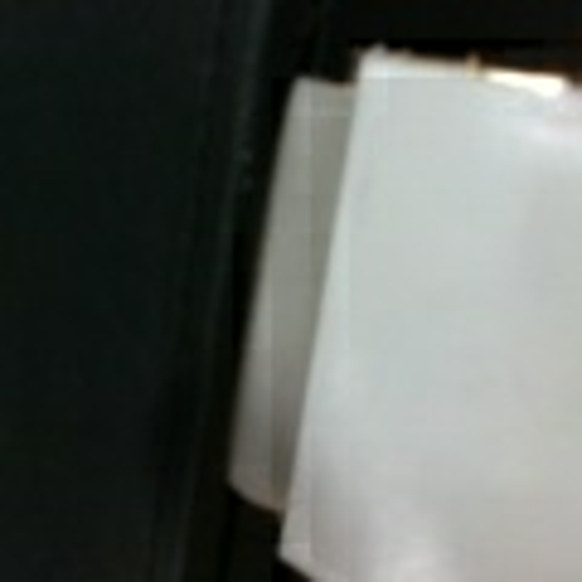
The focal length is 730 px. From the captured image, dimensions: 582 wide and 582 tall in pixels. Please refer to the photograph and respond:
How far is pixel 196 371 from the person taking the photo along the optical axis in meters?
0.073

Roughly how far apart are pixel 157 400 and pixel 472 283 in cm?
4.0

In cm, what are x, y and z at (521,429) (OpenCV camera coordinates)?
(1.4, 0.8, 5.1)

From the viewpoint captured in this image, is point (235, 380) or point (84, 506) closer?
point (235, 380)

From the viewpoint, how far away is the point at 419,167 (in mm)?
54

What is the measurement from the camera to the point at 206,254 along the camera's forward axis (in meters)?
0.069

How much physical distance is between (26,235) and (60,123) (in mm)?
20

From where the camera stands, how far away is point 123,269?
8.2 centimetres

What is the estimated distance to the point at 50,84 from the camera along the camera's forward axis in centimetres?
9.5

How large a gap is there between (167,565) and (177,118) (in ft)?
0.154

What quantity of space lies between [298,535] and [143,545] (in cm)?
2.6

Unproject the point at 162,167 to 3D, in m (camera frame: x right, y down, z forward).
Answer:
(-0.015, -0.015, 0.074)

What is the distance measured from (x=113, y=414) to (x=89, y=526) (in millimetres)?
18

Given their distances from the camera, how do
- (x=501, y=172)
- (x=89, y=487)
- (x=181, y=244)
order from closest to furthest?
(x=501, y=172), (x=181, y=244), (x=89, y=487)

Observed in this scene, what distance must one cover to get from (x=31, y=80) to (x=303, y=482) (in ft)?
0.228

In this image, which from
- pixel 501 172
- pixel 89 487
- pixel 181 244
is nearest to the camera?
pixel 501 172

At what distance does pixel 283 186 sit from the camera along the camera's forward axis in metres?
0.065

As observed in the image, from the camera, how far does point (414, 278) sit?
55 millimetres

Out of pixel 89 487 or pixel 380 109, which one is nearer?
pixel 380 109

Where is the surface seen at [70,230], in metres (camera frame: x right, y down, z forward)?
(-0.031, -0.011, 0.093)

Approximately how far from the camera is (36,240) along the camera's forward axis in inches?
4.03

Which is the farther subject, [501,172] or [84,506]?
[84,506]

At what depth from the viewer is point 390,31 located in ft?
0.218
